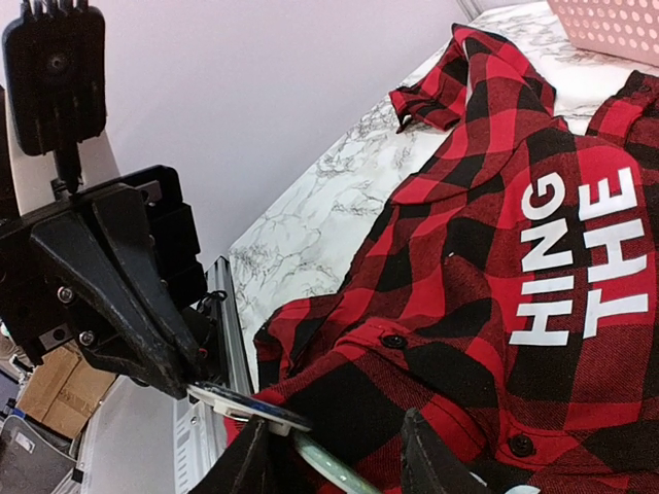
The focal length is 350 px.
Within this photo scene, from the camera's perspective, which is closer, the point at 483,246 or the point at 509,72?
the point at 483,246

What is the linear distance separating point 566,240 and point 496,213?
0.062 metres

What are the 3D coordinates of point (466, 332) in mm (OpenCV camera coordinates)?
(68, 44, 165)

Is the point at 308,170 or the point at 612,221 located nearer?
the point at 612,221

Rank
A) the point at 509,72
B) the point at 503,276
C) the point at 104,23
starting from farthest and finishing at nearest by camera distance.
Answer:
the point at 509,72
the point at 503,276
the point at 104,23

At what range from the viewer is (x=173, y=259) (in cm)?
15.5

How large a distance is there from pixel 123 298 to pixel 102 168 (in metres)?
0.078

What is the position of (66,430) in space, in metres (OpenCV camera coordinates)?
(-0.662, 0.462, 0.619)

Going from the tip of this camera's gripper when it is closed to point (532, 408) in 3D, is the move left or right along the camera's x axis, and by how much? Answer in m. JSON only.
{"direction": "right", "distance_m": 0.097}

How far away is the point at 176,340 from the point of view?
0.269ft

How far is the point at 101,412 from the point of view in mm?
611

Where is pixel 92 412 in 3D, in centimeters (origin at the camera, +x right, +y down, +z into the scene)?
(-57.2, 39.8, 64.1)

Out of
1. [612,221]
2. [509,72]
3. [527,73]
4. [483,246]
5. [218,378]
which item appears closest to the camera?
[612,221]

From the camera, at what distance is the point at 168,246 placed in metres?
0.152

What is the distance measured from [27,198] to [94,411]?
2.667 feet

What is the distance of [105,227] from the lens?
0.102m

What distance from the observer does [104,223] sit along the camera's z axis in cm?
10.3

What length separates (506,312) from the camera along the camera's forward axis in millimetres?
184

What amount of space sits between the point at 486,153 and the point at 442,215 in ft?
0.209

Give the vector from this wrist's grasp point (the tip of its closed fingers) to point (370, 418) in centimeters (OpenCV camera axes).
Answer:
(1.4, 1.7, 3.6)

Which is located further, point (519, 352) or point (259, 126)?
point (259, 126)

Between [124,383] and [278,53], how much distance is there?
70.6 cm

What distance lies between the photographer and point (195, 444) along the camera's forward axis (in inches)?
13.10

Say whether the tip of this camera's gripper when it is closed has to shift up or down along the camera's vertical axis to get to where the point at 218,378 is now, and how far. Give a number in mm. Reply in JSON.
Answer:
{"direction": "down", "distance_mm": 101}

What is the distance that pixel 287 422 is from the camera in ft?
0.288

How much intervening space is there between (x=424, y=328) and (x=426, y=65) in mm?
526

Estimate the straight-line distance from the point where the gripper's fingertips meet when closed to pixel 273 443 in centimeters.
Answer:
1.9
